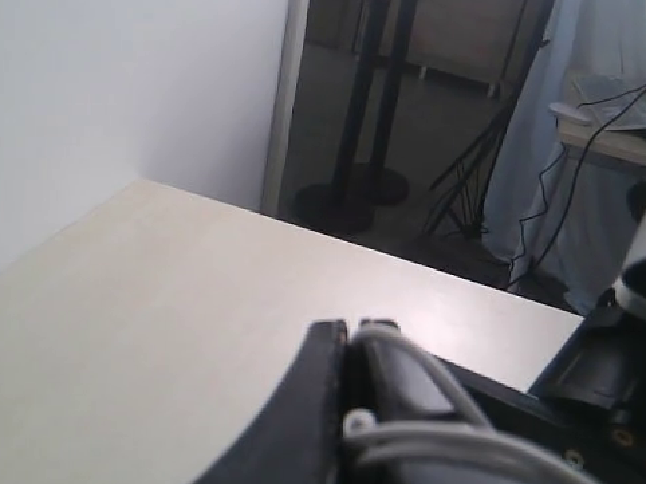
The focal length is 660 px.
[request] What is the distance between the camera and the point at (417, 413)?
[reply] roughly 8.5 cm
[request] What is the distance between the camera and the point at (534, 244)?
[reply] roughly 204.2 cm
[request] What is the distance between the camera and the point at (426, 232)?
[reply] roughly 249.6 cm
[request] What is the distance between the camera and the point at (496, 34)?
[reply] roughly 362.7 cm
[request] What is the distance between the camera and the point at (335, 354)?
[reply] roughly 10.2 cm
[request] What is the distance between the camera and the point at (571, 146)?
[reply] roughly 163.1 cm
